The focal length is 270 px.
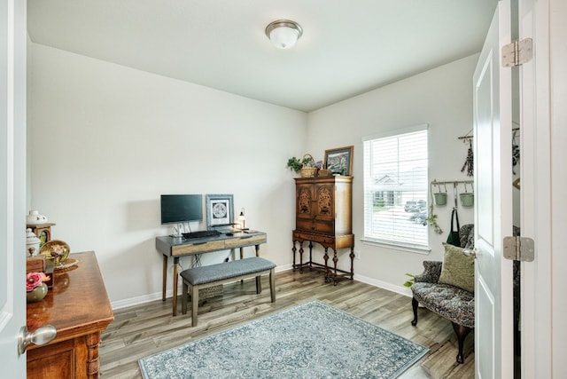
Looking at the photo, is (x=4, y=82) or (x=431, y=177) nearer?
(x=4, y=82)

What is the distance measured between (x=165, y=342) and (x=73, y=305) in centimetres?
140

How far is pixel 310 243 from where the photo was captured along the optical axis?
14.5 ft

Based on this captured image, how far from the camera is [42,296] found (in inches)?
47.5

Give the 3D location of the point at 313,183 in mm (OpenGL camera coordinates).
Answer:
(450, 94, -4160)

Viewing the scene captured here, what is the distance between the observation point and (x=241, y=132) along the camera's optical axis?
13.2 feet

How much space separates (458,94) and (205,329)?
11.5ft

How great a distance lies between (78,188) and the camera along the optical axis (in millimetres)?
2816

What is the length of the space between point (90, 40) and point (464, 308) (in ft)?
12.9

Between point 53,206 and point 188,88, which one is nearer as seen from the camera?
point 53,206

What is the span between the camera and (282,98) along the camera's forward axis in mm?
4102

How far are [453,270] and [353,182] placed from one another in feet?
6.21

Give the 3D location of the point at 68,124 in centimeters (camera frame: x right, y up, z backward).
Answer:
(-217, 65, -277)

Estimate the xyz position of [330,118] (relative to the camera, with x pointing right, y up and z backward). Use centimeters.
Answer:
(76, 114, -441)

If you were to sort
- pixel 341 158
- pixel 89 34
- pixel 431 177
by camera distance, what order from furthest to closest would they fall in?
pixel 341 158
pixel 431 177
pixel 89 34

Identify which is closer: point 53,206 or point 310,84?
point 53,206

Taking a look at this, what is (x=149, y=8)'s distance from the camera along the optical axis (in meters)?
2.11

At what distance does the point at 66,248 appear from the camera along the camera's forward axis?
5.90 feet

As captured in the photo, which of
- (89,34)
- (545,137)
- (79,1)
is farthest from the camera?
(89,34)

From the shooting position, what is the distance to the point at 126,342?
2355mm

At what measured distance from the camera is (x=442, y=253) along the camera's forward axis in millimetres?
3055

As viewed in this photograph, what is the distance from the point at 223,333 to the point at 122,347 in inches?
32.2

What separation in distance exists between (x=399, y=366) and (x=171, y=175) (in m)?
3.00
